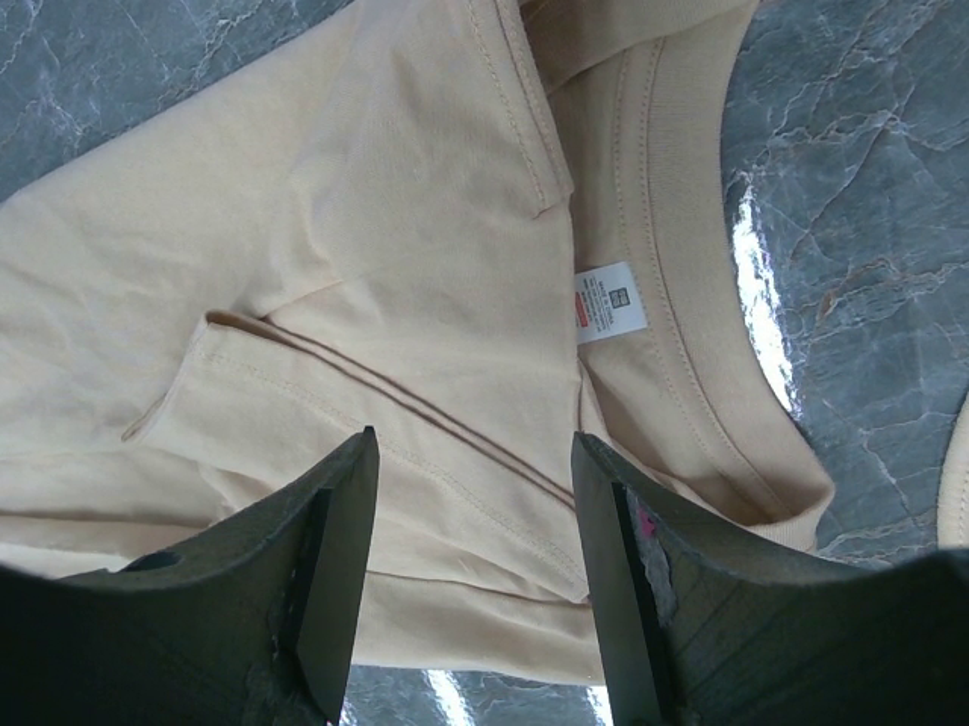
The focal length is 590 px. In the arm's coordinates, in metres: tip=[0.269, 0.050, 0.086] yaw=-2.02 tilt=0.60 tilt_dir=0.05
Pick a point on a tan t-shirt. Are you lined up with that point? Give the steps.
Tan t-shirt: pixel (388, 197)
Going straight down, the gripper lands at: (531, 366)
Error right in the image ≈ -0.043 m
Error up in the image ≈ 0.057 m
Image right, in the arm's axes = (cos(yaw), sin(yaw)) = (cos(-2.02), sin(-2.02)) = (-0.434, -0.901)
Image up, in the arm's axes = (-sin(yaw), cos(yaw)) = (0.901, -0.434)
Move = error right · image right + error up · image up = -0.043 · (-0.434, -0.901) + 0.057 · (0.901, -0.434) = (0.070, 0.014) m
Target = tip + move = (0.269, 0.050) + (0.070, 0.014) = (0.339, 0.064) m
Length of the move = √(0.070² + 0.014²) = 0.071 m
Lined up (within 0.02 m)? 0.071 ≥ 0.02, so no
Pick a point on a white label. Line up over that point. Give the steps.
White label: pixel (610, 310)
Going straight down, the gripper lands at: (531, 366)
Error right in the image ≈ 0.024 m
Error up in the image ≈ 0.019 m
Image right, in the arm's axes = (cos(yaw), sin(yaw)) = (cos(-2.02), sin(-2.02)) = (-0.434, -0.901)
Image up, in the arm's axes = (-sin(yaw), cos(yaw)) = (0.901, -0.434)
Move = error right · image right + error up · image up = 0.024 · (-0.434, -0.901) + 0.019 · (0.901, -0.434) = (0.007, -0.030) m
Target = tip + move = (0.269, 0.050) + (0.007, -0.030) = (0.276, 0.020) m
Length of the move = √(0.007² + (-0.030)²) = 0.031 m
Already lined up (within 0.02 m)? 0.031 ≥ 0.02, so no
